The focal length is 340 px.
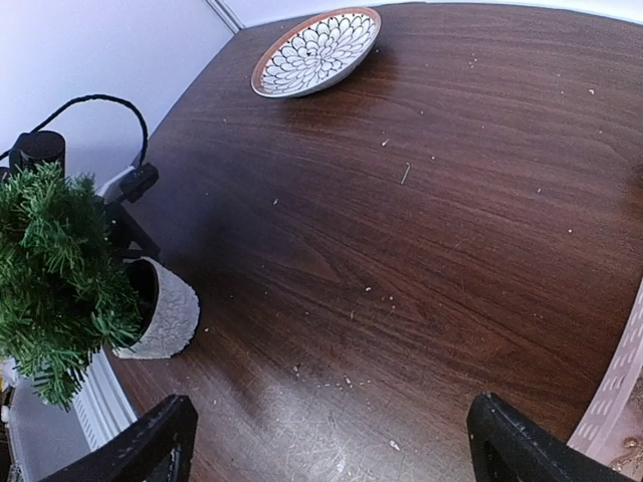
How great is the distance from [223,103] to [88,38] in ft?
1.288

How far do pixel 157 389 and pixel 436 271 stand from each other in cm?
32.9

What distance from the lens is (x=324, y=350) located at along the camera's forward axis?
0.875 ft

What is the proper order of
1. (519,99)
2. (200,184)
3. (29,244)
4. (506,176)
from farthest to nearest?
1. (200,184)
2. (519,99)
3. (506,176)
4. (29,244)

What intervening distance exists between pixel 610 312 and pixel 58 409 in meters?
0.765

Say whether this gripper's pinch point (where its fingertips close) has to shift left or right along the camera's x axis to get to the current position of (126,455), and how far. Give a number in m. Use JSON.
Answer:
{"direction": "left", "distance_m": 0.048}

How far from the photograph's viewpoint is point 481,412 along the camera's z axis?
0.089 m

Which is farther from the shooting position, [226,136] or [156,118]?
[156,118]

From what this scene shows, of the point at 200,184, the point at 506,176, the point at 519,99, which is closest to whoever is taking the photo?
the point at 506,176

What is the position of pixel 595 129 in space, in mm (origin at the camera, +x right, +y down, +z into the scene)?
(239, -98, 227)

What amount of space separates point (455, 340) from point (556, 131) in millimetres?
205

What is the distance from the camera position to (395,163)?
1.038 ft

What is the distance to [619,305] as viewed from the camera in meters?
0.171

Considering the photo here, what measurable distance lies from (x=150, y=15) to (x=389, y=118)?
0.680 meters

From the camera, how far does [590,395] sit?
158 millimetres

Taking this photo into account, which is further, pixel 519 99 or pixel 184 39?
pixel 184 39

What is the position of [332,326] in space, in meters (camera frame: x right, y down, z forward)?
(0.004, 0.072, 0.273)

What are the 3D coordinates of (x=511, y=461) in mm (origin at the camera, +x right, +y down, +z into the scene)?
(51, 61, 70)

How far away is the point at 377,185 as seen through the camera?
0.315 metres

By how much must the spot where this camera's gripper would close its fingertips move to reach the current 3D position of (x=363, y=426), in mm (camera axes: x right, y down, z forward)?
(25, 83, 132)

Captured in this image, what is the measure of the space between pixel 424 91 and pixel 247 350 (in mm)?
324

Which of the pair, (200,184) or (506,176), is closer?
(506,176)

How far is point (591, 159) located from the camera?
0.220m

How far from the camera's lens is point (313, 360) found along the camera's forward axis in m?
0.267

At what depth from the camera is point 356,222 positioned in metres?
0.308

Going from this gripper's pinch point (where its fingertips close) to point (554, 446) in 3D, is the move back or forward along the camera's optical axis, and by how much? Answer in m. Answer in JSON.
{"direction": "back", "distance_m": 0.035}

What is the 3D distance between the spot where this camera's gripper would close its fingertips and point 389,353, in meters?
0.159
